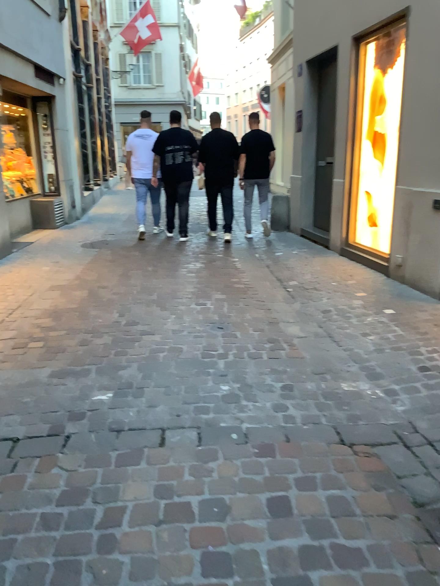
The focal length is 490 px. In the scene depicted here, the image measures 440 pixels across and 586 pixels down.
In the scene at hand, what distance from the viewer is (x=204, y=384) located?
8.92ft

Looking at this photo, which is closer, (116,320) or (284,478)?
(284,478)

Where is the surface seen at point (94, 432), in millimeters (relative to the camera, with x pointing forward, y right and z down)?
(2252, -575, 672)

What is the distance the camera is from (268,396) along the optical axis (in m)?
2.59

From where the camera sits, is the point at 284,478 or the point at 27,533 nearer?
the point at 27,533

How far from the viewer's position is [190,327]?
362 cm

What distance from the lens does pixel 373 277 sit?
15.7 feet

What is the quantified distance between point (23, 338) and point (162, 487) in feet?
6.58

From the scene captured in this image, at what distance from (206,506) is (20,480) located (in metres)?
0.76

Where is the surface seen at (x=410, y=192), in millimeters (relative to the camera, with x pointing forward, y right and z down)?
(4211, 1643, -811)

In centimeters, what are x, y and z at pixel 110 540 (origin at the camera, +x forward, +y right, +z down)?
(161, -36, 83)

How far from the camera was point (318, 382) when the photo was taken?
8.97 feet

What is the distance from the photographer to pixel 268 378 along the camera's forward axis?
2.80 m

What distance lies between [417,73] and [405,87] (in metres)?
0.15

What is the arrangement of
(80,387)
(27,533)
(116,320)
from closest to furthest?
(27,533) < (80,387) < (116,320)

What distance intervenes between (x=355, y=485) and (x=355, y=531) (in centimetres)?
24

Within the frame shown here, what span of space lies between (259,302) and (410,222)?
1486 millimetres

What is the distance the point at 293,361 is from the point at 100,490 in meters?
1.50

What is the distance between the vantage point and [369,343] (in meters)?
3.22

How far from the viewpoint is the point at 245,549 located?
1567mm

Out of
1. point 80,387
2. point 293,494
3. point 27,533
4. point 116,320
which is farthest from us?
point 116,320

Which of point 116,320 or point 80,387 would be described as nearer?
point 80,387

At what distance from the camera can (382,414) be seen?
239 cm
